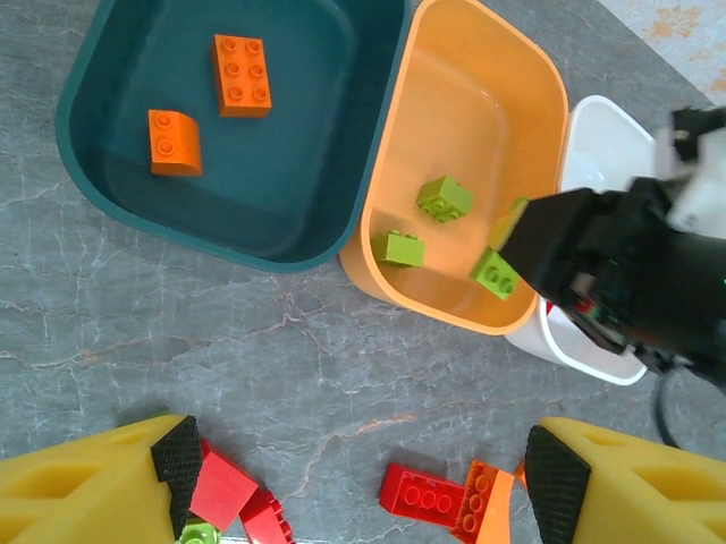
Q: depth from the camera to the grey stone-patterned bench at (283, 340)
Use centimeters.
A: 31.6cm
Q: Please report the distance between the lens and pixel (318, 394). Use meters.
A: 0.325m
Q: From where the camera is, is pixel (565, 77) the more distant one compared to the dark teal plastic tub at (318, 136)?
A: Yes
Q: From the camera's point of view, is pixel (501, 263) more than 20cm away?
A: Yes
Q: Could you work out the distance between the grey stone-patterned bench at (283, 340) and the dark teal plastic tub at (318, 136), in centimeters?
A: 15.5cm
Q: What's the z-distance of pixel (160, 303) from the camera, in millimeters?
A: 282mm
